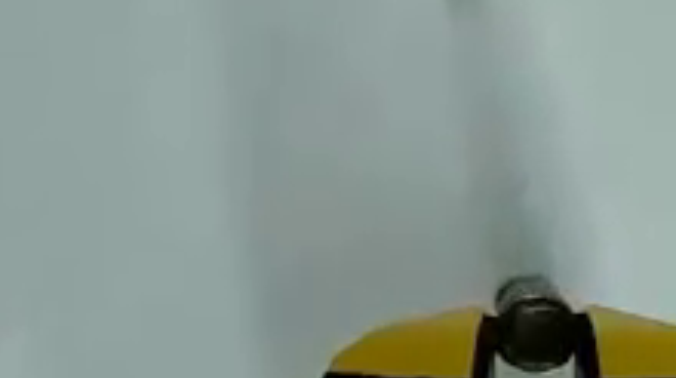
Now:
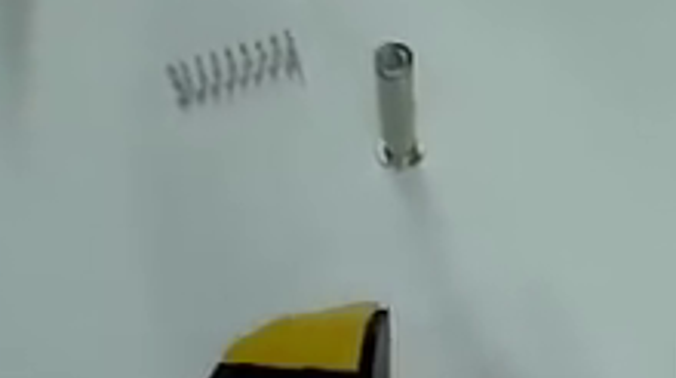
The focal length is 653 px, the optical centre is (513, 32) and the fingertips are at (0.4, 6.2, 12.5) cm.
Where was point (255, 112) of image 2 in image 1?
out of view
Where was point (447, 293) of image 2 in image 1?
[480, 96]
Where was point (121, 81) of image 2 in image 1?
out of view
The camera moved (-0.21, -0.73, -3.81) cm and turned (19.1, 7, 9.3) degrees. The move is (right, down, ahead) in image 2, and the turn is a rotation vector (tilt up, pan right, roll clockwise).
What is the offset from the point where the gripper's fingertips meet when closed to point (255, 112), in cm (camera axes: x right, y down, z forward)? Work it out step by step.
Match in image 1: out of view, so can't triangulate
Depth by eye ≈ 23.3 cm
Right of the camera ≈ -9.8 cm
Down from the camera ≈ 3.0 cm
Offset = (right, down, depth) − fingertips = (-9.8, 3.0, 23.3) − (0.4, 6.2, 12.5) = (-10.2, -3.2, 10.8) cm
If I closed now, would that point be between the fingertips? no
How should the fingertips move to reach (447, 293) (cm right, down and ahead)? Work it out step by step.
Match in image 1: (480, 96)
Lens distortion: too large to triangulate
Depth by eye ≈ 20.1 cm
Right of the camera ≈ -2.2 cm
Down from the camera ≈ 8.6 cm
Offset = (right, down, depth) − fingertips = (-2.2, 8.6, 20.1) − (0.4, 6.2, 12.5) = (-2.6, 2.4, 7.6) cm
If I closed now, would that point be between the fingertips? no
